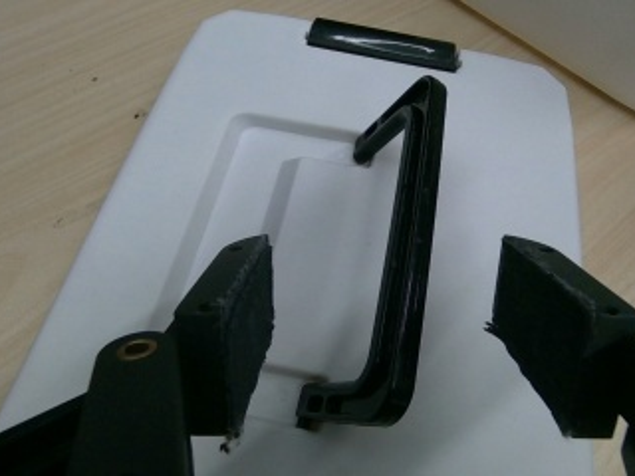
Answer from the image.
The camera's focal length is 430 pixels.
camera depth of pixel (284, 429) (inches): 5
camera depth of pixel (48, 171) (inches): 8
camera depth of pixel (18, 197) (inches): 8
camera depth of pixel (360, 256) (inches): 6
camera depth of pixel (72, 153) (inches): 8
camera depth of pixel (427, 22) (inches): 10
